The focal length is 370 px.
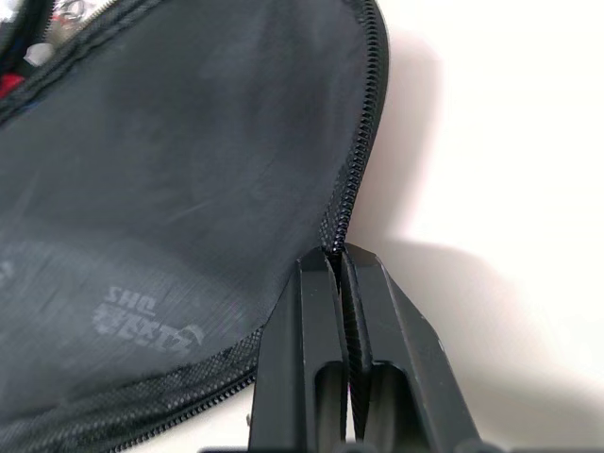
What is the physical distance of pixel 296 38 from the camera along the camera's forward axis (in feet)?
0.422

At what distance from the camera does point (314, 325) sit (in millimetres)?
66

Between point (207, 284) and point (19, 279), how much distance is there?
8.9cm

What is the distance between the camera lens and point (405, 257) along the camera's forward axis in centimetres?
10.7

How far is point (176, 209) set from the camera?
12.9cm

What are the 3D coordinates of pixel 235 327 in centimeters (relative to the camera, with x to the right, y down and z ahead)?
(-1.7, 2.8, 10.4)

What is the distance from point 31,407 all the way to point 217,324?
0.080m

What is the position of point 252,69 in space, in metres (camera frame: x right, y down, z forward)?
(-0.016, -0.057, 0.135)

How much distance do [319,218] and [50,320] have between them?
10.8cm

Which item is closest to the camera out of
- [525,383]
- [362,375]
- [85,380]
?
[362,375]

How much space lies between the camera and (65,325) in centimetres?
13.1

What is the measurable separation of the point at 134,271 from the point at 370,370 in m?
0.092

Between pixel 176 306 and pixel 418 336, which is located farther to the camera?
pixel 176 306

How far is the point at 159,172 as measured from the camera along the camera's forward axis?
0.139m

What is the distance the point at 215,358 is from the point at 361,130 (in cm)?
7.3

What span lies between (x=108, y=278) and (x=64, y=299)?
22 millimetres

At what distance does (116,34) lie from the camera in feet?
0.606

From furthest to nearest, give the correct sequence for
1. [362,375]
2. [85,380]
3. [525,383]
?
[85,380], [525,383], [362,375]

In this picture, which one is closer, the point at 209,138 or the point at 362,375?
the point at 362,375

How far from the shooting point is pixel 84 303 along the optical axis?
5.13 inches

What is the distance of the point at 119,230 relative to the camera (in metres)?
0.135

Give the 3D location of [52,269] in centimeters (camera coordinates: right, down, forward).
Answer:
(-9.5, 1.6, 14.2)

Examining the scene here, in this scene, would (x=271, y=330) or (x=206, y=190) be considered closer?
(x=271, y=330)
